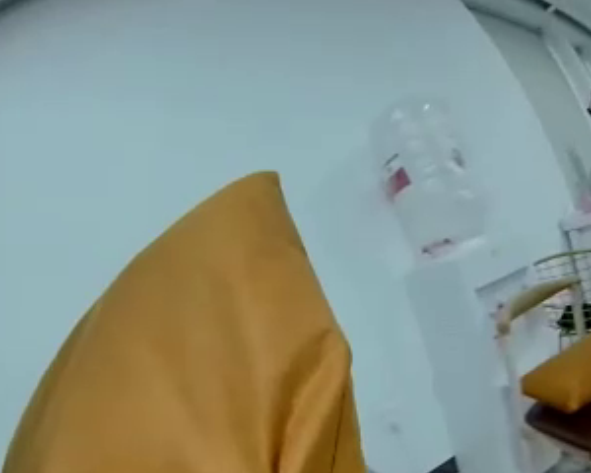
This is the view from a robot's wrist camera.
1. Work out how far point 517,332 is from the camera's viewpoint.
Approximately 74.8 cm.
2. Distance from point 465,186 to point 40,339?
That's roughly 131.5 cm.
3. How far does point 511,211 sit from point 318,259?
Somewhere around 99.2 cm.
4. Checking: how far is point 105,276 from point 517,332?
roughly 121.8 cm
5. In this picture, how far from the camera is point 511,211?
Around 126.0 cm.
